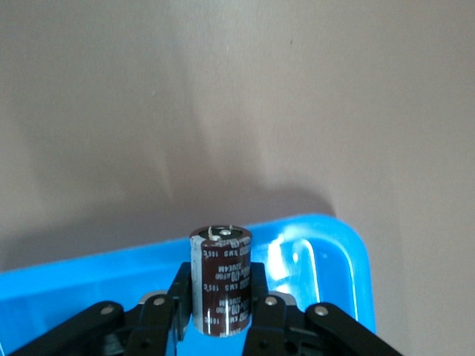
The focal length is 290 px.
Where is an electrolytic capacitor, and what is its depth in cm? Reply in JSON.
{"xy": [221, 282], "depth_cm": 12.8}
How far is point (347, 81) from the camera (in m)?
0.183
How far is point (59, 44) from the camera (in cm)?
16.5
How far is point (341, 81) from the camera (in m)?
0.183
